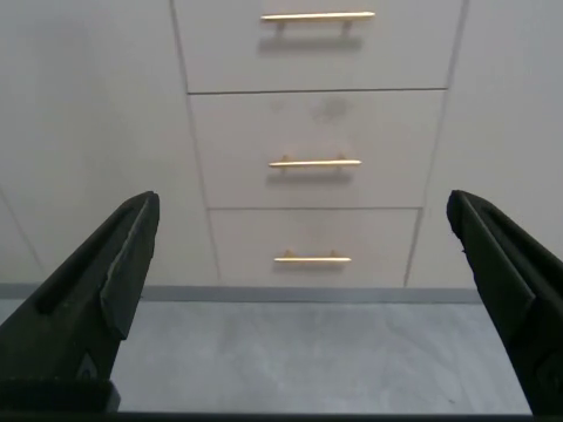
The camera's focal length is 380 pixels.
From the look of it, point (364, 297) is 88.4 centimetres from the camera.
From point (364, 297) to point (141, 133) it is 59.2 centimetres.
Measured from the camera, point (298, 326) is 83.9 centimetres away.
The distance from point (298, 326) to point (448, 39) is 61.3 centimetres.
